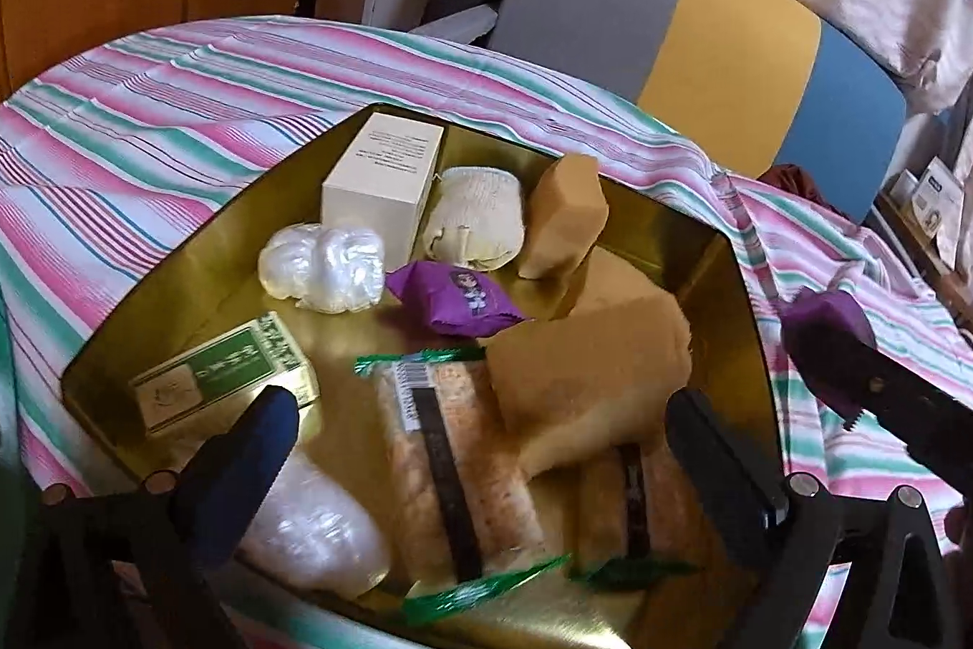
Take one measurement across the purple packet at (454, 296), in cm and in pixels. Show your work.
Actual size ≈ 3.4 cm
Edge pixels: (446, 336), (461, 267)
Size in the image = √((461 - 446)² + (336 - 267)²) = 71 px
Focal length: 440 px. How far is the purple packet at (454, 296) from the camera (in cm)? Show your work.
Distance from the camera = focal length × actual size / size in the image = 440 × 3.4 / 71 = 21.1 cm
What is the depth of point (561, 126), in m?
0.458
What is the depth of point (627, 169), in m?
0.423
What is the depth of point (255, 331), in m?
0.157
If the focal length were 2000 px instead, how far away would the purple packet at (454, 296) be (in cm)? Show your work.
Distance from the camera = focal length × actual size / size in the image = 2000 × 3.4 / 71 = 95.8 cm
